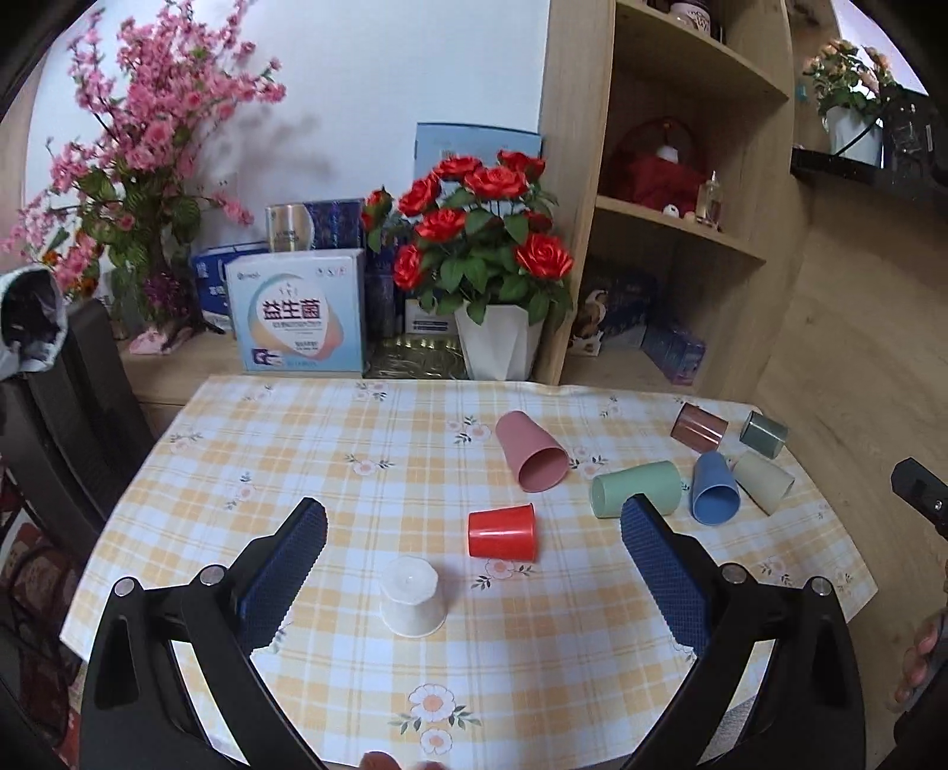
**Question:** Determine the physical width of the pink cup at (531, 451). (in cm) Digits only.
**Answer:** 6.6

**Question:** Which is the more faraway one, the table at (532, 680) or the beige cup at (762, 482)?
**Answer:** beige cup

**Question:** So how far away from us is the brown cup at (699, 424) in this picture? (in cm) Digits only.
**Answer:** 52.3

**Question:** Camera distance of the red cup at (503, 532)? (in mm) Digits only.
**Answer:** 336

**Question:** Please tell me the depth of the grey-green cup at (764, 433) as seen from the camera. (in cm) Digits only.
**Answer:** 52.7

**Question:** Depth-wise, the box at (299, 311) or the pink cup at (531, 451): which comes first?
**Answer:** pink cup

